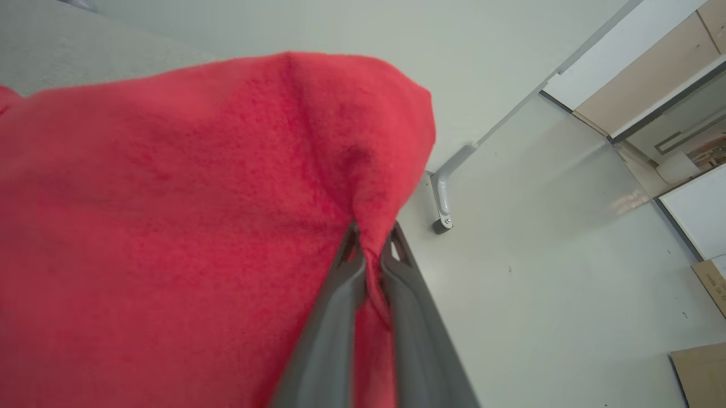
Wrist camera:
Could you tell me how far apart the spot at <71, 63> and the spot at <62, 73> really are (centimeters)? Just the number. 1.5
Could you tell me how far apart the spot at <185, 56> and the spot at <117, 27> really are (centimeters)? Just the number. 6.5
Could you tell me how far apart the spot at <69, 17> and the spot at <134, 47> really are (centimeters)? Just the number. 6.1
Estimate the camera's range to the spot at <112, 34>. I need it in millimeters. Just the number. 255
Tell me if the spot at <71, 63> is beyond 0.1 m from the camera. yes
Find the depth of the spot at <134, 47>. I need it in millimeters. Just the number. 260
